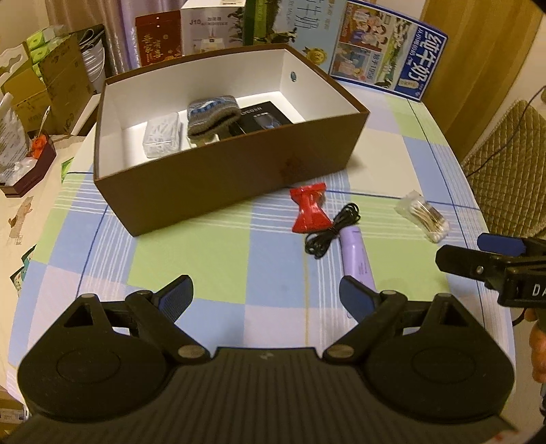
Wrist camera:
pixel x=446, y=169 depth (from camera) = 431 mm
larger camera distance pixel x=179, y=383 or pixel x=260, y=164 = pixel x=260, y=164
depth of pixel x=394, y=276 = 303 mm
